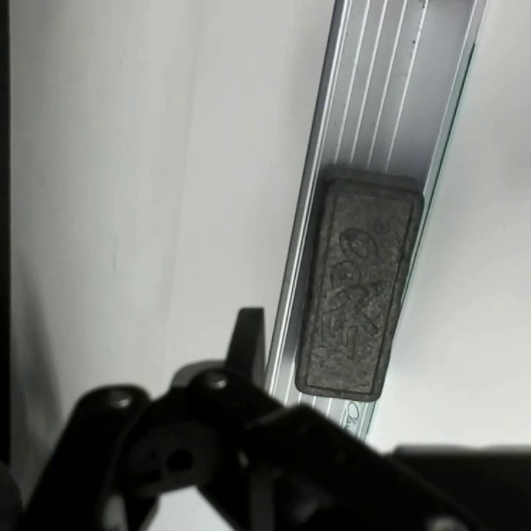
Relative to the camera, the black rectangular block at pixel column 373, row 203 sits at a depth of 10.3in.
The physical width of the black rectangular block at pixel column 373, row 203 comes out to 1.9in.
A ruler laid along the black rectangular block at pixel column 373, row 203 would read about 4.8in.
